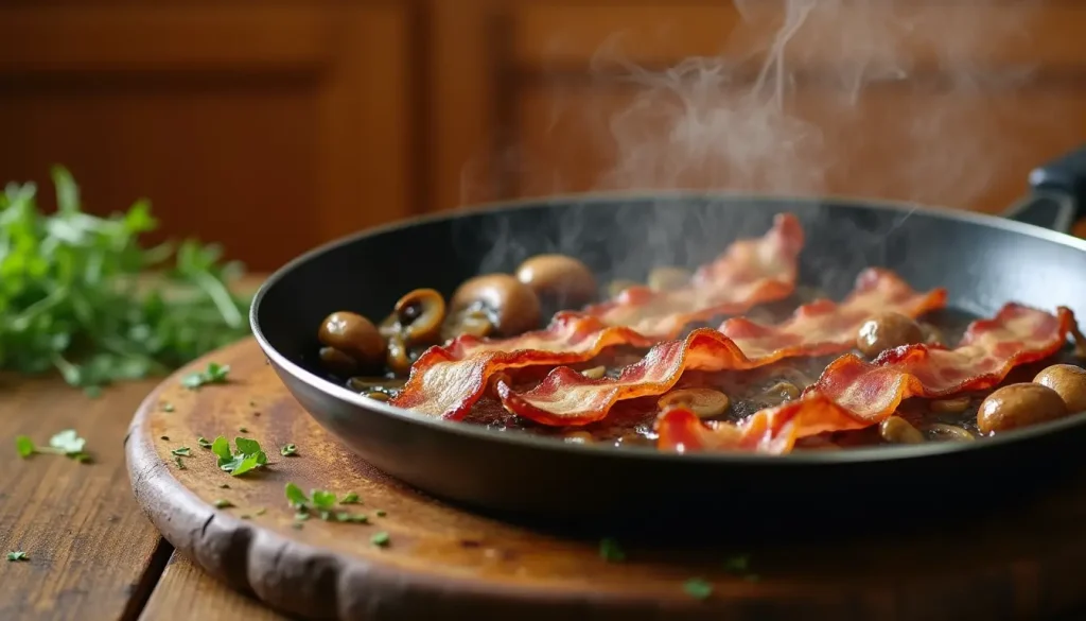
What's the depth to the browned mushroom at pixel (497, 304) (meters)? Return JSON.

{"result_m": 0.639}

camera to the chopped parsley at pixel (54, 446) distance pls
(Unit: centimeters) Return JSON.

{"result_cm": 60.9}

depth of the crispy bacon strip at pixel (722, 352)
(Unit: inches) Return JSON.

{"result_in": 22.3}

